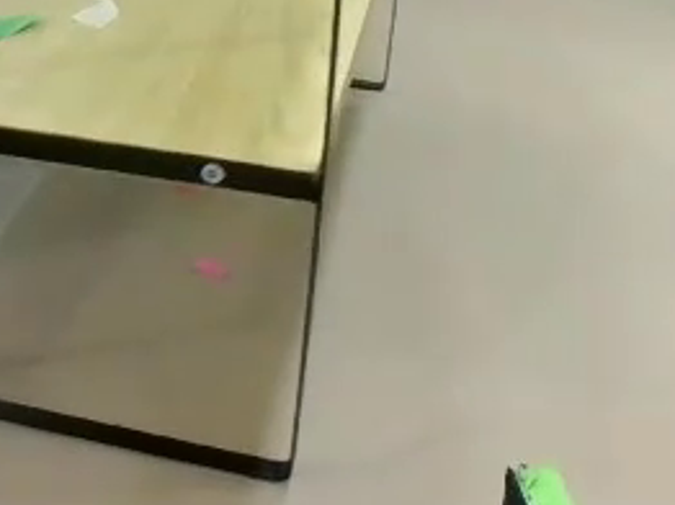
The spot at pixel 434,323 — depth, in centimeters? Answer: 51.0 cm
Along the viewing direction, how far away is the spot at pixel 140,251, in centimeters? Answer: 53.6 cm
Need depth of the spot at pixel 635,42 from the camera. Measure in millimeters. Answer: 880 mm
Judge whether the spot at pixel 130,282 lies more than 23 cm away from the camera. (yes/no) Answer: yes
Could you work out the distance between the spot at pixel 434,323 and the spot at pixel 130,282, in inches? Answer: 6.7 in
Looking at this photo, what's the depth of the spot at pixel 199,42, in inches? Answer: 15.5 in
